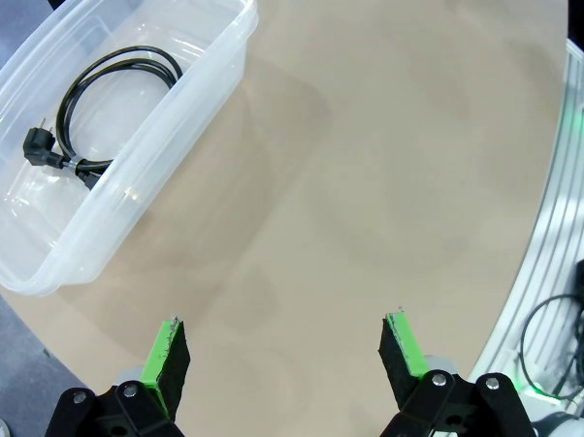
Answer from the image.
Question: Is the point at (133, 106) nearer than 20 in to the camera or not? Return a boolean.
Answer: True

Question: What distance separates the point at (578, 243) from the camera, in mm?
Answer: 353 mm

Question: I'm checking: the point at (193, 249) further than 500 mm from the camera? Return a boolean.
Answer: False

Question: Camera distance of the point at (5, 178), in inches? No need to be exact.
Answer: 12 in

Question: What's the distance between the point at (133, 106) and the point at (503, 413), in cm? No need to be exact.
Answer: 41 cm

